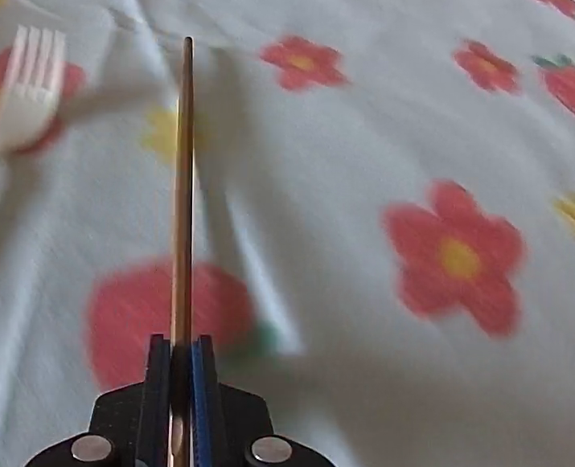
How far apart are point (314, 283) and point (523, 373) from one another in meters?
0.077

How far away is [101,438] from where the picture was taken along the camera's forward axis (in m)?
0.077

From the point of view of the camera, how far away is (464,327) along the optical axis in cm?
15.0

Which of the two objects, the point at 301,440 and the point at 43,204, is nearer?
the point at 301,440

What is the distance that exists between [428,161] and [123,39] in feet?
0.440

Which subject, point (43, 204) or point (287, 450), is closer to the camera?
point (287, 450)

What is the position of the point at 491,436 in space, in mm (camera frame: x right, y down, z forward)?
(65, 60, 134)

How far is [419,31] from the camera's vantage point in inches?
8.80

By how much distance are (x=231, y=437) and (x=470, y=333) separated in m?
0.093

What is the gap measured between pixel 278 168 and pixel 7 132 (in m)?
0.099

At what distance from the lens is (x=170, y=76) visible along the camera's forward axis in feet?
0.601

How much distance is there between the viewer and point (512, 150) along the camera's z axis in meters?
0.193

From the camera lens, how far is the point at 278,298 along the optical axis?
14.5 centimetres

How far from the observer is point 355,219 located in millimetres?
163

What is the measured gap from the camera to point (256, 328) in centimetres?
13.9

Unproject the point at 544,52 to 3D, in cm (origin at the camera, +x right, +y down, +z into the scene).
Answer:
(14.9, -9.8, 23.9)

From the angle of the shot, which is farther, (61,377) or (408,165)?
(408,165)

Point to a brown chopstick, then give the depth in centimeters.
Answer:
(182, 187), 15.3 centimeters
